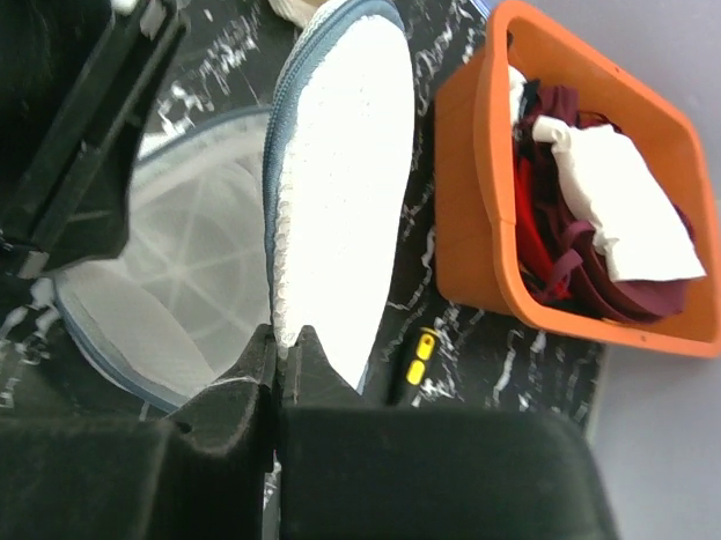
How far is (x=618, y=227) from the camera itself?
41.2 cm

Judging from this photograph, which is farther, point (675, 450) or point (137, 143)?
point (675, 450)

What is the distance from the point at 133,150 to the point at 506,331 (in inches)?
16.97

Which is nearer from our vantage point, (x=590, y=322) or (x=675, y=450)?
(x=590, y=322)

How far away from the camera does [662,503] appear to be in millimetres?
541

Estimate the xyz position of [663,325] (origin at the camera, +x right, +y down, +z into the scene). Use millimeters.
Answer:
(348, 64, 610)

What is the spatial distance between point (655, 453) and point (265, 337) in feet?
1.949

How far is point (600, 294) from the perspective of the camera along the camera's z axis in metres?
0.426

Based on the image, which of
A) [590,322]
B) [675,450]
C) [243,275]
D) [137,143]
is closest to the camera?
[137,143]

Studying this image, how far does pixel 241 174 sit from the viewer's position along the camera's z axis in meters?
0.364

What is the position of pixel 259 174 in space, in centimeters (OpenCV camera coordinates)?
(-7.6, -7.2, 37.3)

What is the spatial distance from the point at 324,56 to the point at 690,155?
62.2 centimetres

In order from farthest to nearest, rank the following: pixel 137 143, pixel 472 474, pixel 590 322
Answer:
pixel 590 322 > pixel 137 143 > pixel 472 474

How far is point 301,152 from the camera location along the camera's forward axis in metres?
0.141

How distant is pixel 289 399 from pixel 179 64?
33.8 cm

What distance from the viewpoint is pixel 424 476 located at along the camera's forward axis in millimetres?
31

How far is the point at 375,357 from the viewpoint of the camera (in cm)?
41.5

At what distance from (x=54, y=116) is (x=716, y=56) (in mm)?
682

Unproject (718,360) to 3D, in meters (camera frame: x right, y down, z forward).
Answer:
(0.396, 0.101, 0.593)

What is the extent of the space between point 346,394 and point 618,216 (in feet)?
1.287

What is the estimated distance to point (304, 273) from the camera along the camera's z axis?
143 millimetres

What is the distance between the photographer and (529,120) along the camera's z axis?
46.9 centimetres
